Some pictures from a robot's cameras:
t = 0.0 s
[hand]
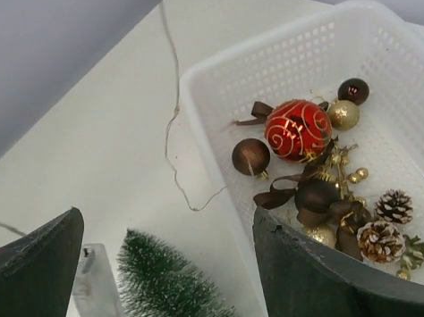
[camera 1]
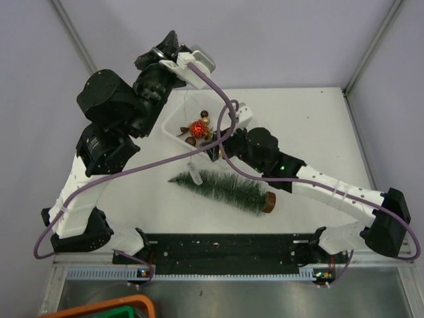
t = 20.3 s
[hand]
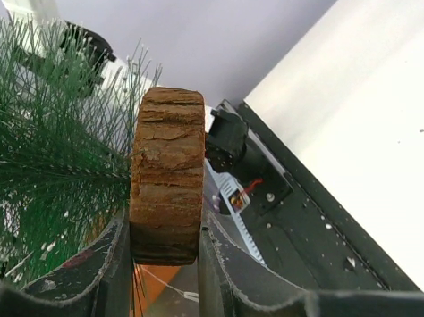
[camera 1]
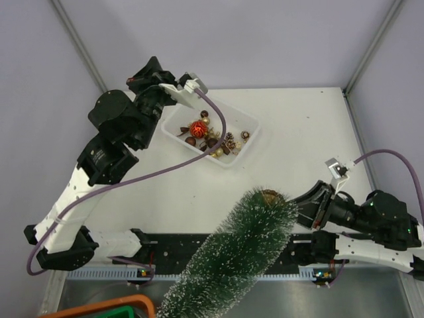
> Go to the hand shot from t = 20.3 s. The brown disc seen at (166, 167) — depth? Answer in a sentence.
It's 123 millimetres away.
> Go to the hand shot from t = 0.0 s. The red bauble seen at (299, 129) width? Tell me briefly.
roughly 71 millimetres
